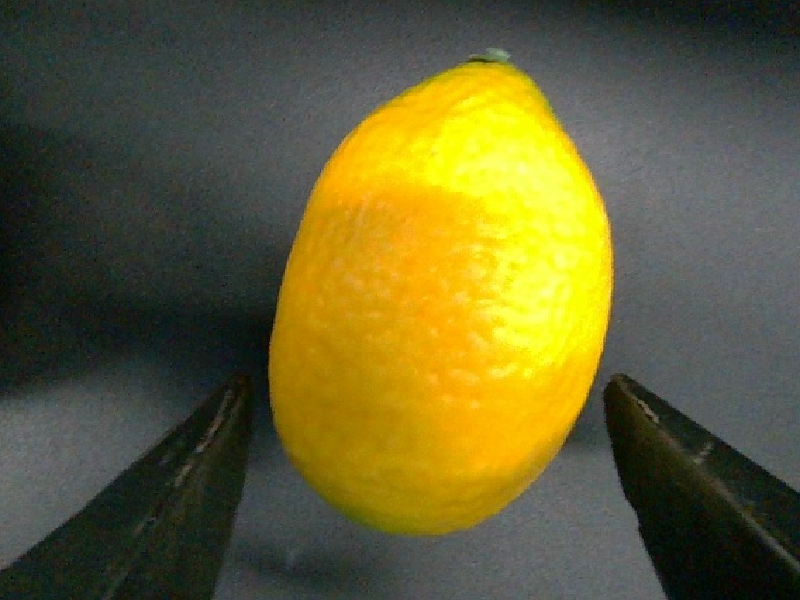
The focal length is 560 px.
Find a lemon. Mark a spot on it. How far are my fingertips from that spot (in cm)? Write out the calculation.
Where the fingertips would meet: at (423, 394), depth ≈ 10.0 cm
Lemon: at (442, 296), depth ≈ 7.1 cm
Forward = object depth − fingertip depth = 7.1 − 10.0 = -2.9 cm
Right of the fingertips ≈ 0.0 cm
Down from the fingertips ≈ -1.9 cm
Distance = √(forward² + right² + down²) = √((-2.9)² + 0.0² + (-1.9)²) = 3.5 cm
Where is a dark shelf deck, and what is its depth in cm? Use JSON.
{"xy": [99, 135], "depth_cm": 13.3}
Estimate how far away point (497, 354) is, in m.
0.071
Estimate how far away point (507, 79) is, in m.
0.083
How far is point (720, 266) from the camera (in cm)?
13.6
